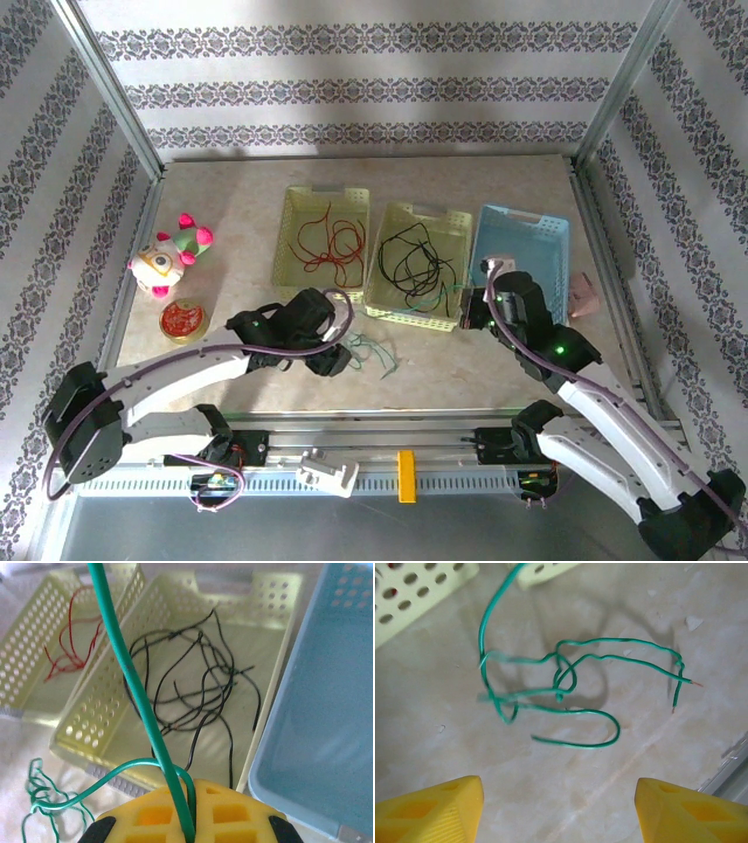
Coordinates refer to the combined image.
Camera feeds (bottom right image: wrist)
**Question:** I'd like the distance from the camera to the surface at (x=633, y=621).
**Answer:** Approx. 18.7 cm.

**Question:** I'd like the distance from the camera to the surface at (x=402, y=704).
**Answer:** Approx. 16.5 cm.

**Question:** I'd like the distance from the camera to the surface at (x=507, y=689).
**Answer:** Approx. 17.4 cm.

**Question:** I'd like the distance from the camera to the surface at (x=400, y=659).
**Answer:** Approx. 16.7 cm.

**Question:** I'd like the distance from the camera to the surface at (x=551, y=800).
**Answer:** Approx. 17.2 cm.

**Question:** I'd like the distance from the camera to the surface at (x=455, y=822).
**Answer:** Approx. 7.1 cm.

